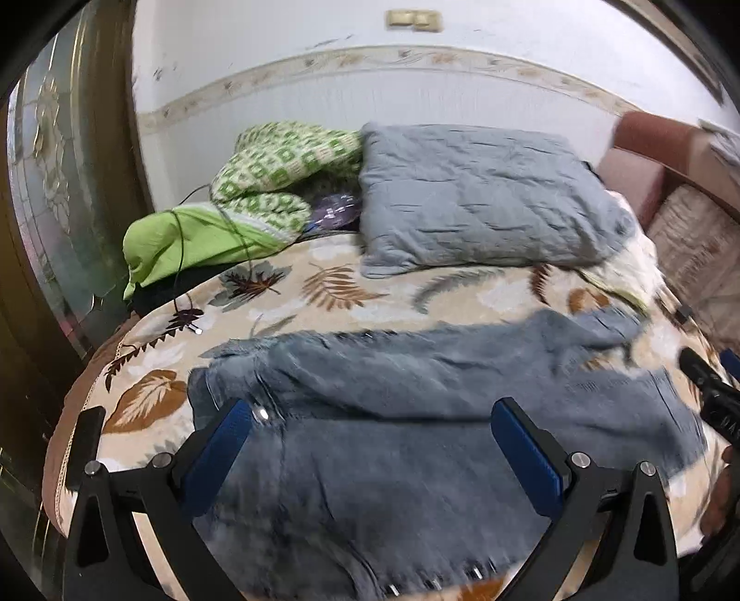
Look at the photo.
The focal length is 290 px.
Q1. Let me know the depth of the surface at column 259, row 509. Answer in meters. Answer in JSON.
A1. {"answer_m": 0.189}

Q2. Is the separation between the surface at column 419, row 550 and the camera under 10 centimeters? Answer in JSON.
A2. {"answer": false}

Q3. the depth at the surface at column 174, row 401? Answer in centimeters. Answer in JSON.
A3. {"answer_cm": 29.4}

